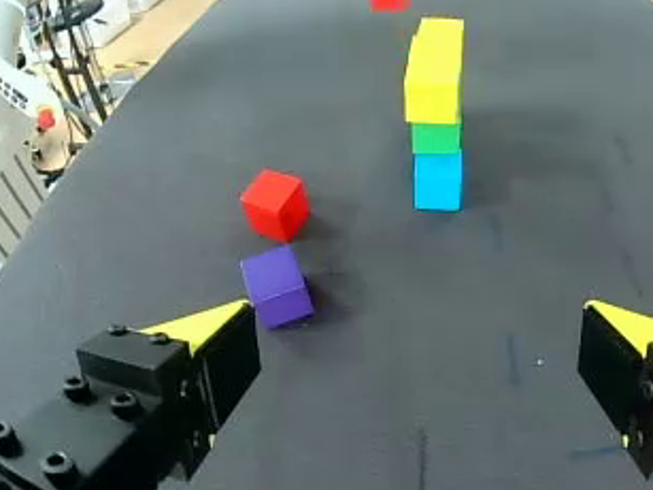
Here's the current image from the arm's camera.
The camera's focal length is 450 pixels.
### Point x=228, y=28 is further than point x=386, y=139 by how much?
7.4 in

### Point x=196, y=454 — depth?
3.2 in

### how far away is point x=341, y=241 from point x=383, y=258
1.2 in

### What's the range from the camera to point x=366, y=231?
11.3 in

